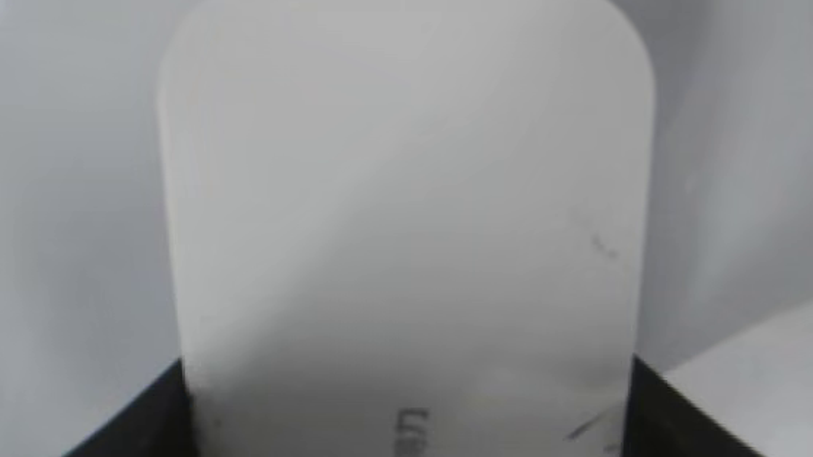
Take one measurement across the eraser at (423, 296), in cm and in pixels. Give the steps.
Real size ≈ 6.0 cm
Endpoints: (177, 296), (638, 296)
Size in the image = 638 - 177 = 461 px
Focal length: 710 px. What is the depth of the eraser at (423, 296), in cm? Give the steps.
Depth = focal length * real size / size in the image = 710 * 6.0 / 461 = 9.2 cm
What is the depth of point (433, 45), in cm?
8.5
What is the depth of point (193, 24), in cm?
8.5
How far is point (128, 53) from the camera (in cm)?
11.5
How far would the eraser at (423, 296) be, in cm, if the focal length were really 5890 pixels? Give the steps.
Depth = focal length * real size / size in the image = 5890 * 6.0 / 461 = 76.7 cm
